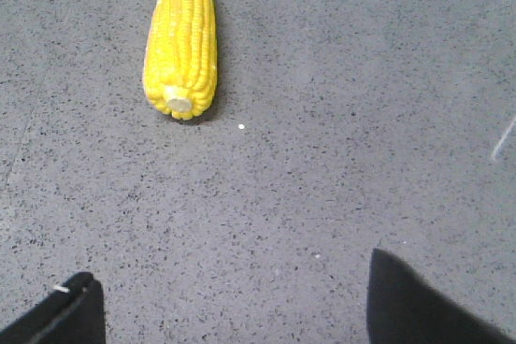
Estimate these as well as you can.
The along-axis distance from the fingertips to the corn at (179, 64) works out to twenty-one centimetres.
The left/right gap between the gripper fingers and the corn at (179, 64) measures four centimetres left.
